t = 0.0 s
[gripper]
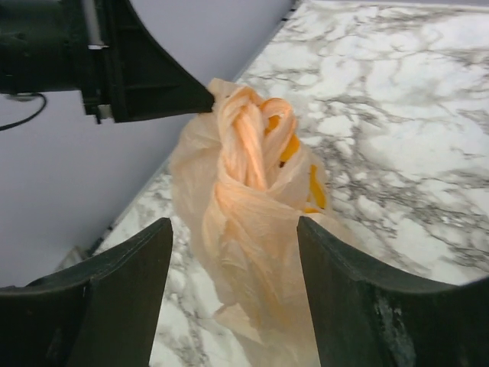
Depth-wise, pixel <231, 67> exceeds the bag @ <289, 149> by 0.455 m.
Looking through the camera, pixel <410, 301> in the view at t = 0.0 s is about 0.045 m away.
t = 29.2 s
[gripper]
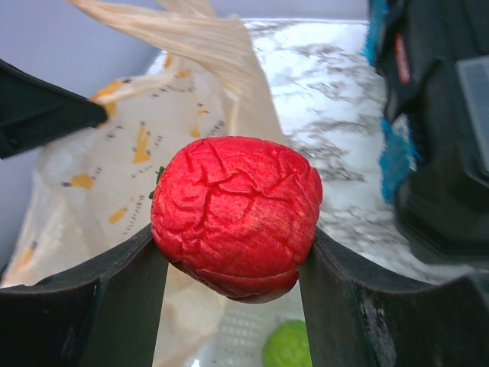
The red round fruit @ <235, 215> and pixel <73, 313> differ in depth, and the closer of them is pixel <73, 313>.
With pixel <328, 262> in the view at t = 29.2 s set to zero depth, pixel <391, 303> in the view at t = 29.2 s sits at -0.039 m.
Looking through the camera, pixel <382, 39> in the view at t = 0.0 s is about 0.497 m away.
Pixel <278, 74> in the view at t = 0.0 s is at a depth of 0.582 m.
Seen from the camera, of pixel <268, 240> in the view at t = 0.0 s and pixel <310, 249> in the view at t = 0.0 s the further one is pixel <268, 240> in the view at t = 0.0 s.
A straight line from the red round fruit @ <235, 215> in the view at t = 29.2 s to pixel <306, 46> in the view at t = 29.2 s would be 0.586 m long.
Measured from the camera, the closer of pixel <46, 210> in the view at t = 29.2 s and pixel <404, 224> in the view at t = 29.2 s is pixel <46, 210> in the view at t = 29.2 s.
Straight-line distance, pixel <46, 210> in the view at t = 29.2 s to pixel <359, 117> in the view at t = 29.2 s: 0.442 m.
